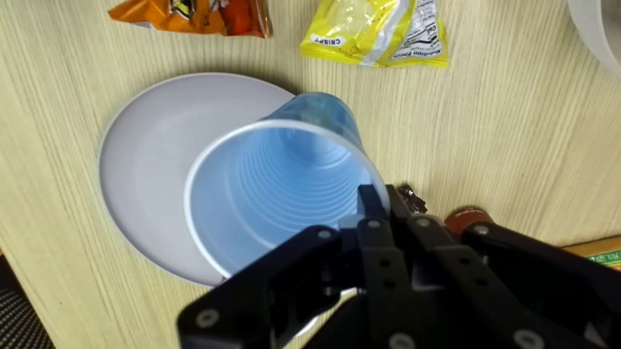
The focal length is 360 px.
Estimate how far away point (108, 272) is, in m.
0.451
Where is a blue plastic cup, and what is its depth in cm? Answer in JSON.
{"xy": [277, 176], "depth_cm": 23.4}
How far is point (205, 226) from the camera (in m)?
0.164
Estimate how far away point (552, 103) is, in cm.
34.3
